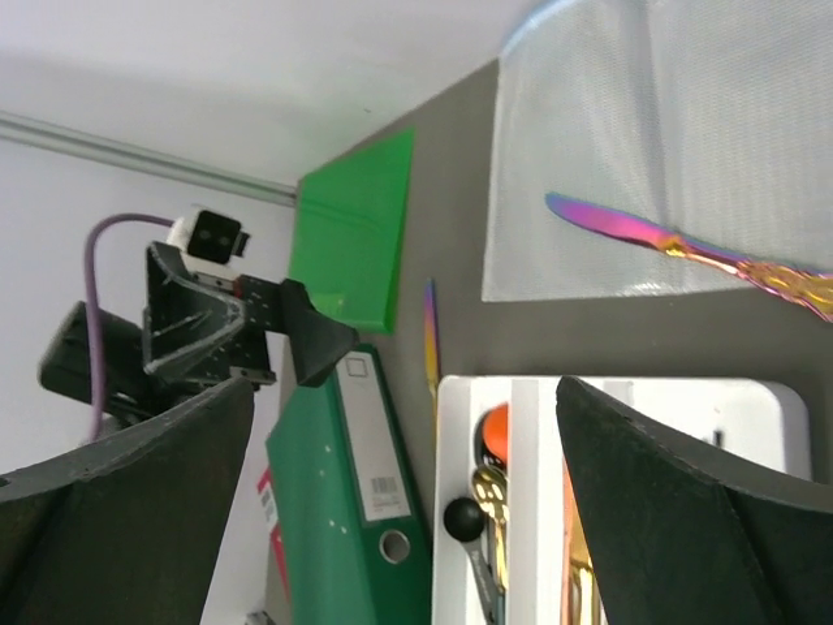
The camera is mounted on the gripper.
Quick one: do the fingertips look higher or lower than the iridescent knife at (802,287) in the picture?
lower

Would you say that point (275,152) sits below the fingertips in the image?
no

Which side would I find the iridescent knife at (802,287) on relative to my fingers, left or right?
right

